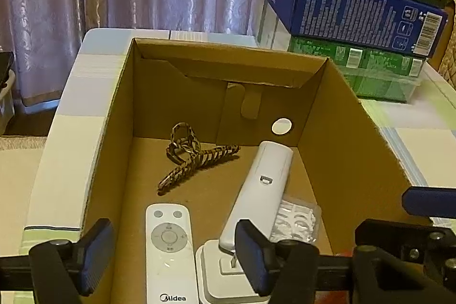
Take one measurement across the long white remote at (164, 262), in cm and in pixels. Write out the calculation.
Real size ≈ 4.0 cm
Edges: (146, 263), (194, 262)
Size in pixels = sqrt((194 - 146)^2 + (263 - 262)^2) = 48 px
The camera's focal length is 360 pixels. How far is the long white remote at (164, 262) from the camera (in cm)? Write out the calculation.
Distance from the camera = focal length * real size / size in pixels = 360 * 4.0 / 48 = 30.0 cm
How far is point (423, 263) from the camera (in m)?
0.126
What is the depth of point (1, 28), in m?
1.449
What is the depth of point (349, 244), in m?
0.288
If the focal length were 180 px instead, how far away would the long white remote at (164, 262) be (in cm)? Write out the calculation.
Distance from the camera = focal length * real size / size in pixels = 180 * 4.0 / 48 = 15.0 cm
